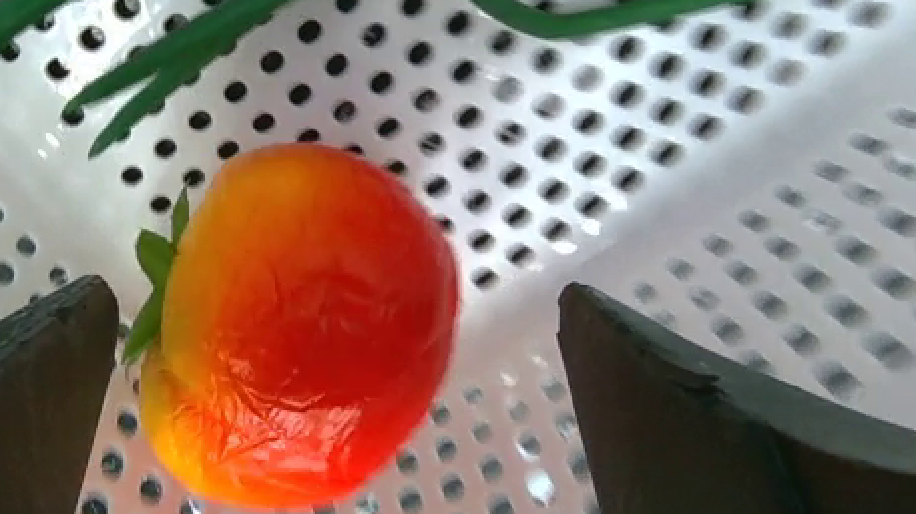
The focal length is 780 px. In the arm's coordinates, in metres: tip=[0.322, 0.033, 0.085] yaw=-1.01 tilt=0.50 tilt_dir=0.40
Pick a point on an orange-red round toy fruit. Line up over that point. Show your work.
Orange-red round toy fruit: pixel (297, 359)
Where the gripper would land: (341, 297)
Gap right in the picture: about -0.009 m
Gap up in the picture: about -0.011 m
Picture right, in the arm's axes = (cos(yaw), sin(yaw)) = (cos(-1.01), sin(-1.01)) = (0.532, -0.847)
Picture up, in the arm's axes = (-sin(yaw), cos(yaw)) = (0.847, 0.532)
Move = gap right * picture right + gap up * picture up = -0.009 * (0.532, -0.847) + (-0.011) * (0.847, 0.532) = (-0.014, 0.002) m
New position = tip + move = (0.322, 0.033) + (-0.014, 0.002) = (0.308, 0.035) m
Distance to move = sqrt((-0.014)^2 + 0.002^2) = 0.014 m
Lined up before moving (within 0.02 m)? 0.014 < 0.02, so yes
